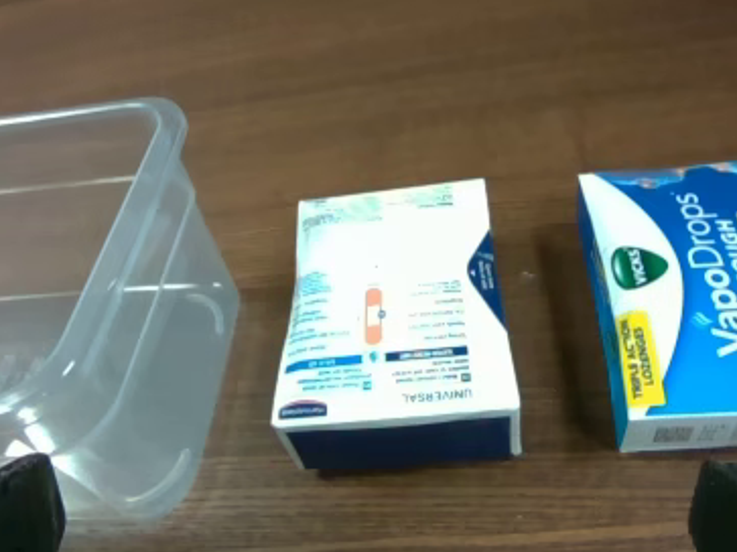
Prompt: will need to grip the white-and-navy box, how wide is it
Response: ~76 mm

Prompt: Estimate the distance from the camera to the white-and-navy box.
Response: ~228 mm

Prompt: What length does the white-and-navy box have?
Response: ~109 mm

